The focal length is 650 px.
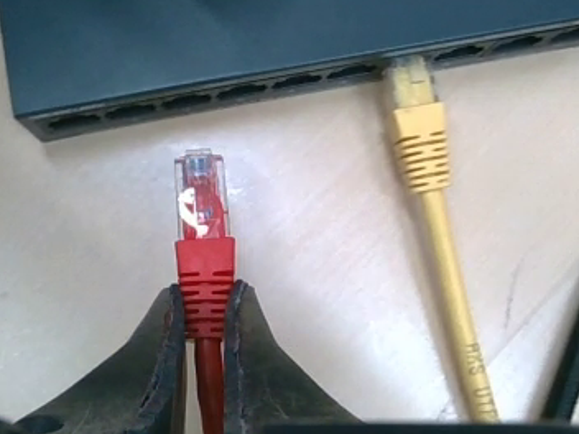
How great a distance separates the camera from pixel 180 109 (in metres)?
0.172

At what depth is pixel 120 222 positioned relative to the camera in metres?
0.172

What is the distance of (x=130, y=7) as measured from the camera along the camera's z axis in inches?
6.15

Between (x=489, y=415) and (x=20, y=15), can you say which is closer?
(x=20, y=15)

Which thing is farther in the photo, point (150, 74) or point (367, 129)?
point (367, 129)

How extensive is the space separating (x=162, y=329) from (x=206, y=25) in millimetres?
81

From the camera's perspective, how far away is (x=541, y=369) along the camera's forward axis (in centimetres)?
18.0

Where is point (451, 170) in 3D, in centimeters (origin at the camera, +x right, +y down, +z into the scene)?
(4.4, -1.3, 18.4)

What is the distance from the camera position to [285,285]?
17.4 cm

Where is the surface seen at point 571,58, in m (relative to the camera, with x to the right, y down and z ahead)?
(0.080, -0.045, 0.192)

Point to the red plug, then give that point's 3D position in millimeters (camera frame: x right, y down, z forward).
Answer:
(203, 203), at (-19, -3, 144)

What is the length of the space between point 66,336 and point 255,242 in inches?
2.19

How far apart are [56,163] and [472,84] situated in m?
0.118

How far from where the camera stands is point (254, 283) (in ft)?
0.569

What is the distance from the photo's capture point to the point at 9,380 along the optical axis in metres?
0.163

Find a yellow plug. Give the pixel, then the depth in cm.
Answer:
(413, 84), 17.1 cm

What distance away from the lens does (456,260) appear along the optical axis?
175 mm

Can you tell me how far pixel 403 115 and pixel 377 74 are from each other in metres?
0.016
